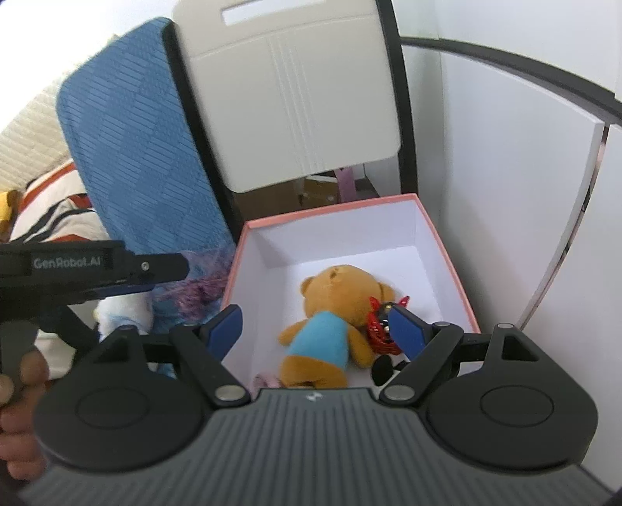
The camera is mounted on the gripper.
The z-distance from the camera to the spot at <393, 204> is 45.0 centimetres.
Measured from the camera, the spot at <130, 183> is 41.8 centimetres away.
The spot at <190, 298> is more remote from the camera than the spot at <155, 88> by 15.5 centimetres.
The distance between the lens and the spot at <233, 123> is 37.2 centimetres.
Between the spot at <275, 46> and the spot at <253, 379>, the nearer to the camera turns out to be the spot at <275, 46>.
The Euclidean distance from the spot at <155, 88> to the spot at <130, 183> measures 17.3 centimetres.
